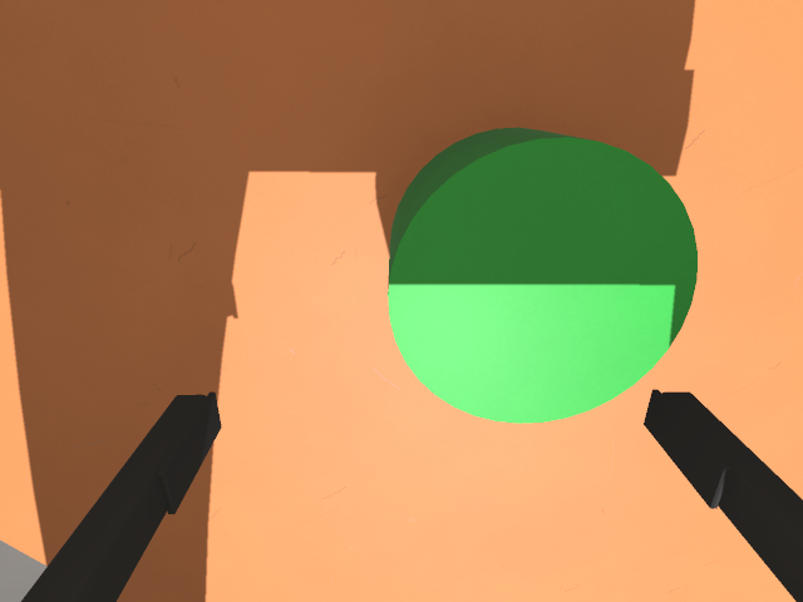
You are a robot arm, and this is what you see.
> Should the gripper go up or down in the onboard camera view so it's aimed squarely at the spot at pixel (247, 138)?
Up
> Should the gripper go up or down in the onboard camera view so it's aimed squarely at the cylinder?
Up
> Should the gripper go up or down in the onboard camera view so it's aimed squarely at the spot at pixel (592, 595)?
Down
> Should the gripper go up or down in the onboard camera view so it's aimed squarely at the spot at pixel (25, 201)?
Up
> At what distance from the camera does the cylinder appear?
92 mm
> Depth of the spot at pixel (247, 138) from the viewer?
115 mm
> Lateral shift needed to align the end effector with the cylinder?
19 mm right
